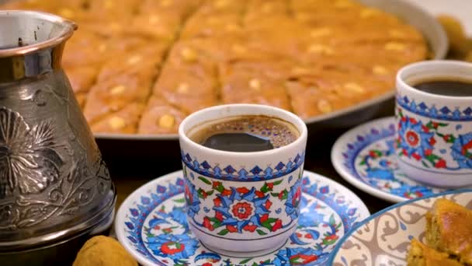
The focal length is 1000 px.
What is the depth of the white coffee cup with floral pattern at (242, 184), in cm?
50.5
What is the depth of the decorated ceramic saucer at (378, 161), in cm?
61.4
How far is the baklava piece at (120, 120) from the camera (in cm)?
63.8
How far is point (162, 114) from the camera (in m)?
0.638
